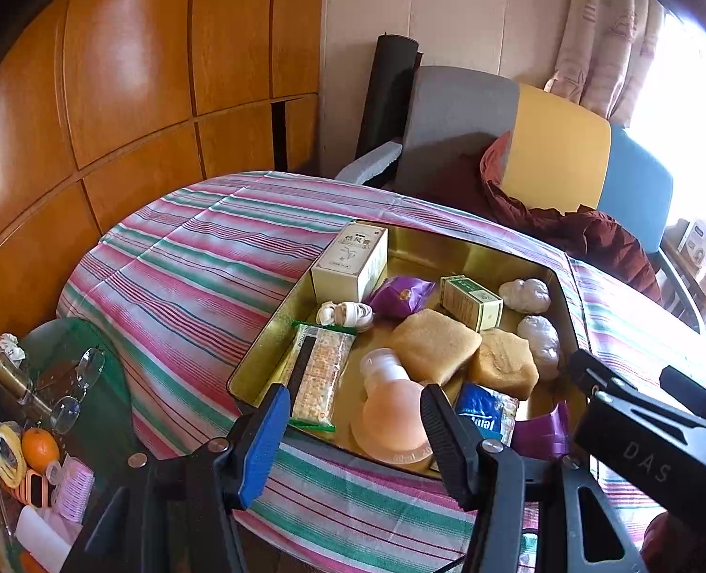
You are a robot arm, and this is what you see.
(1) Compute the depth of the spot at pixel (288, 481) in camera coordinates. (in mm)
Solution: Around 173 millimetres
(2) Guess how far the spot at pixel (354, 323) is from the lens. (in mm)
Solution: Around 267 millimetres
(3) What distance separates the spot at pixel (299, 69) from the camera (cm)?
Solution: Around 96.4 centimetres
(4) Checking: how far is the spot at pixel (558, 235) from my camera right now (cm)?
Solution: Around 63.4 centimetres
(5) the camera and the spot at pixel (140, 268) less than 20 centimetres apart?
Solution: No
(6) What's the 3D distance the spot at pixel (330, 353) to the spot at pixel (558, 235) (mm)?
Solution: Around 728 millimetres
